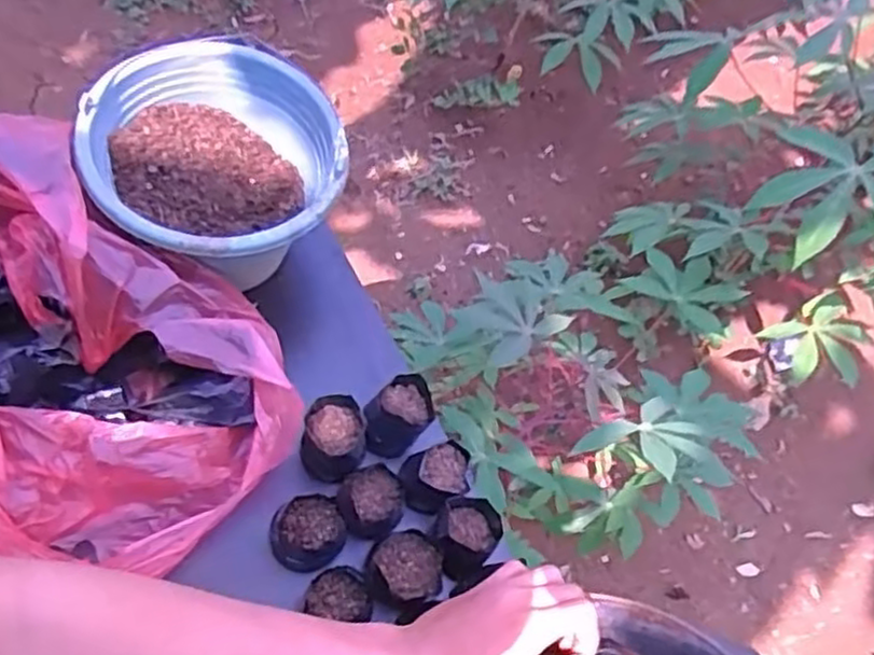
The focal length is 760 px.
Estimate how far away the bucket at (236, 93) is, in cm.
78.7
